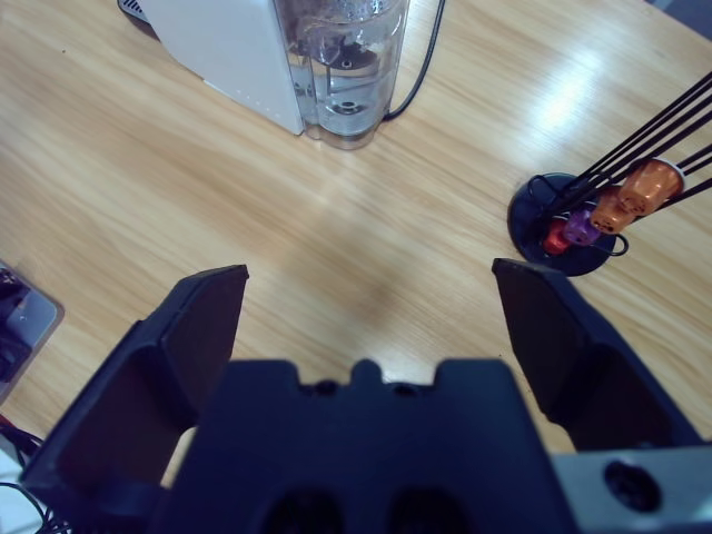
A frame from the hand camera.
Which of these two is further from the camera: pixel (236,49), pixel (493,63)? Tell me briefly.
Answer: It would be pixel (493,63).
Which of these two is further from the camera: pixel (614,289), pixel (569,42)? Tell me briefly.
Answer: It would be pixel (569,42).
Which of these two is further from the camera: pixel (354,109), pixel (381,436)? Tell me briefly.
Answer: It would be pixel (354,109).
Please report the distance between the lens and pixel (435,275). Tell me briefly.
Answer: Depth: 33.2 centimeters.
From pixel (614,289), how far is pixel (354,109)? Tell me briefly.
Answer: Roughly 31.3 centimeters in a straight line.
